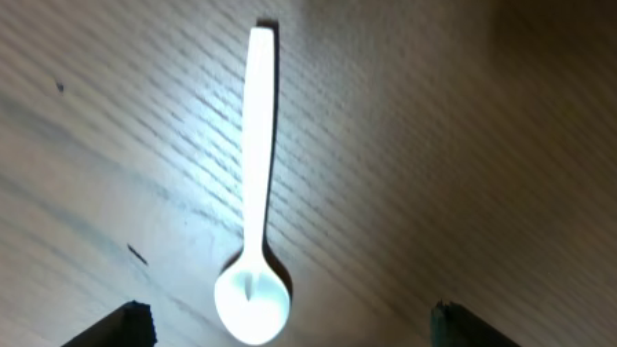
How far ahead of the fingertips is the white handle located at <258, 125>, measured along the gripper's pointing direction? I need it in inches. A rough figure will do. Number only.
4
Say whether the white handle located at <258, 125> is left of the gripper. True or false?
true
